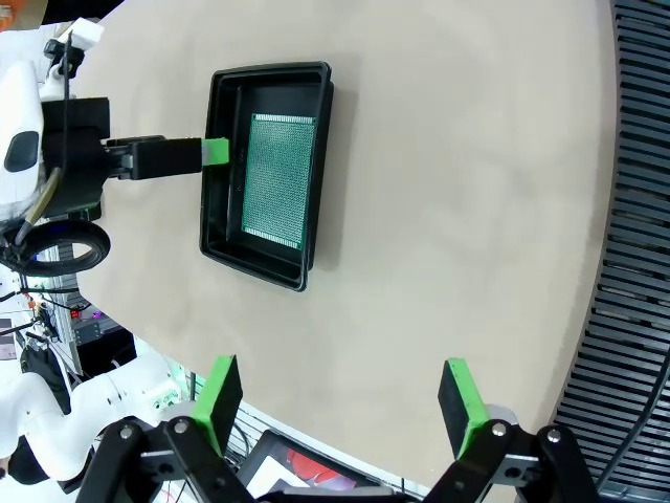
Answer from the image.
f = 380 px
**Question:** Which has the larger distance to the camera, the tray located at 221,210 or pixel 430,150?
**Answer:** the tray located at 221,210

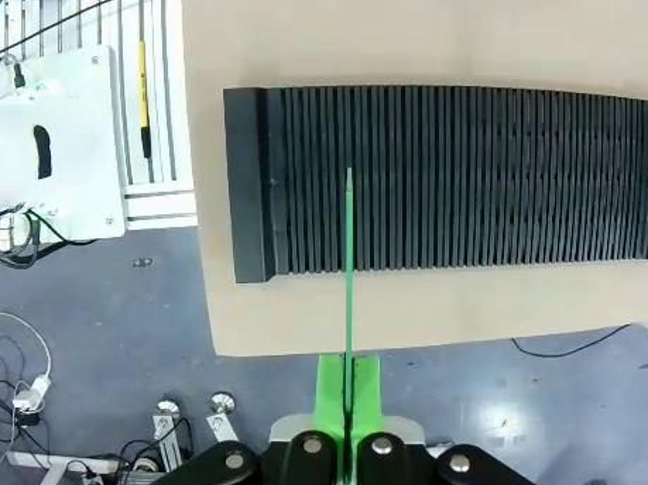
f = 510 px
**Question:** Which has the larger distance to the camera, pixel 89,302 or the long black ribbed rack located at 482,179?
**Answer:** pixel 89,302

